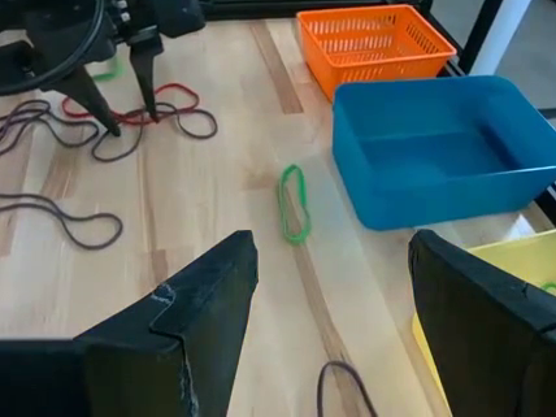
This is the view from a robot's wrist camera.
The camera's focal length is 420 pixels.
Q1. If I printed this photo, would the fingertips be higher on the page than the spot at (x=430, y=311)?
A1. Yes.

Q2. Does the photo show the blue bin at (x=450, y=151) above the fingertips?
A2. Yes.

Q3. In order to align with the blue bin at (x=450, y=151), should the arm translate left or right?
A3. Relative to my fingers, the blue bin is on my right.

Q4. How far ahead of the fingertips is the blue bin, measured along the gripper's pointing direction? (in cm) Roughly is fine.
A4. Projected onto the approach axis, the distance from the fingertips to the blue bin comes to 32 cm.

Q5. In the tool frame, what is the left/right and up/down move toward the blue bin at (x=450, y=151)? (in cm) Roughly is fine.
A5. To center the blue bin at (x=450, y=151) on the tool axis, the gripper moves 14 cm right and 7 cm down.

